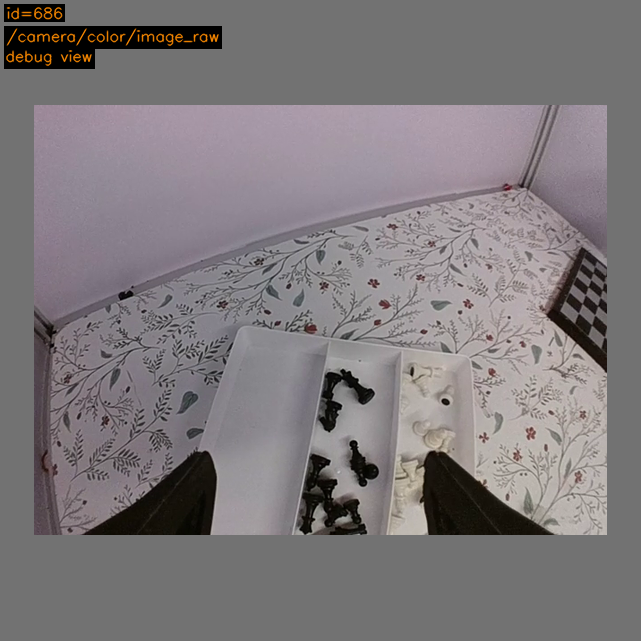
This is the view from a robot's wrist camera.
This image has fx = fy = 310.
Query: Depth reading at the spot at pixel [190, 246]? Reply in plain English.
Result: The distance from the camera to the spot at pixel [190, 246] is 44.5 centimeters.
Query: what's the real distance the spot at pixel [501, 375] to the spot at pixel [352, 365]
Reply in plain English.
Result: The spot at pixel [352, 365] lies at a distance from the spot at pixel [501, 375] of about 19.4 centimeters.
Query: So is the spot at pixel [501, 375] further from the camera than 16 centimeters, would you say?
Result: yes
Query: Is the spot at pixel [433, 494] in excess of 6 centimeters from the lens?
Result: yes
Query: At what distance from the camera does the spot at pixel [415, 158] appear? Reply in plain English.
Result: The spot at pixel [415, 158] is at a depth of 49.8 centimeters.
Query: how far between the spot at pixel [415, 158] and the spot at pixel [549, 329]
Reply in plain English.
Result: Between the spot at pixel [415, 158] and the spot at pixel [549, 329], the distance is 37.8 centimeters.
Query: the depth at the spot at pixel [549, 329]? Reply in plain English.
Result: The distance from the camera to the spot at pixel [549, 329] is 37.4 centimeters.
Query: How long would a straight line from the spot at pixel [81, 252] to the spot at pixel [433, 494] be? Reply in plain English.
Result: Between the spot at pixel [81, 252] and the spot at pixel [433, 494], the distance is 49.6 centimeters.
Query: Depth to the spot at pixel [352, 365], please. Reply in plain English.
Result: The depth at the spot at pixel [352, 365] is 34.9 centimeters.
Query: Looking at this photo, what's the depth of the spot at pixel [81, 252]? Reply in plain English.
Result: Along the camera's viewing axis, the spot at pixel [81, 252] is 35.3 centimeters out.
